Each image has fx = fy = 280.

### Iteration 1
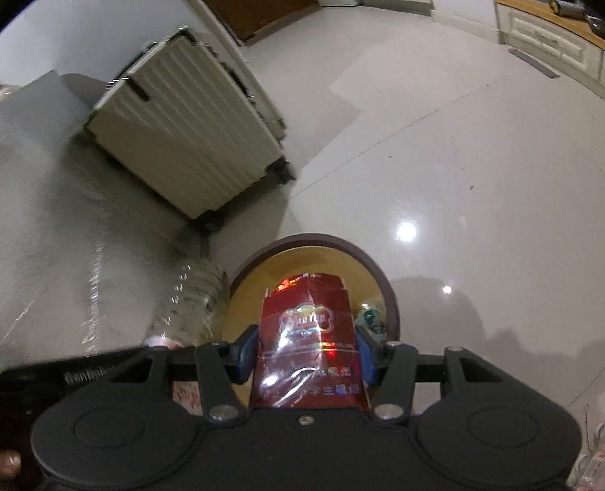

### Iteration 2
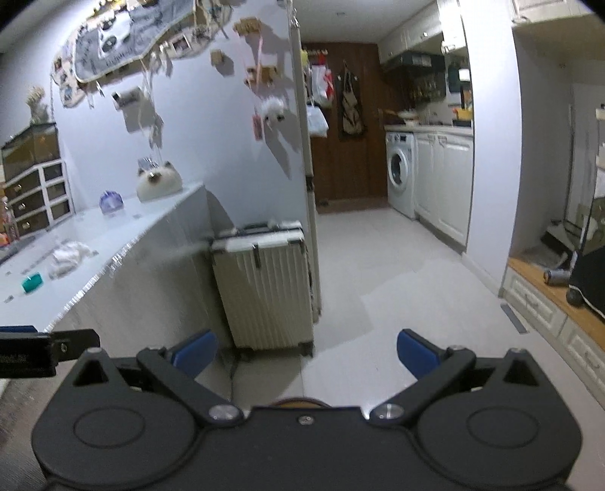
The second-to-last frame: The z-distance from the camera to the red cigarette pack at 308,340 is 12cm.
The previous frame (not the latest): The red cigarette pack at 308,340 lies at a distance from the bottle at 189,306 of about 14cm.
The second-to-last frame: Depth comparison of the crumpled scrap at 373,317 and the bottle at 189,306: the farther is the crumpled scrap.
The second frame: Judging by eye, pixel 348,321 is 139cm from the camera.
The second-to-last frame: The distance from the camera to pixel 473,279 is 48cm.
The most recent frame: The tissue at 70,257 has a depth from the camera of 39cm.
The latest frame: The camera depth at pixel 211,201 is 109cm.
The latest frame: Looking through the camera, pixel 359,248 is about 213cm away.
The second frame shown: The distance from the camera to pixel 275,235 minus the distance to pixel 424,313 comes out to -34cm.
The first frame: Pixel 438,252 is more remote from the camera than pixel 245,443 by 49cm.
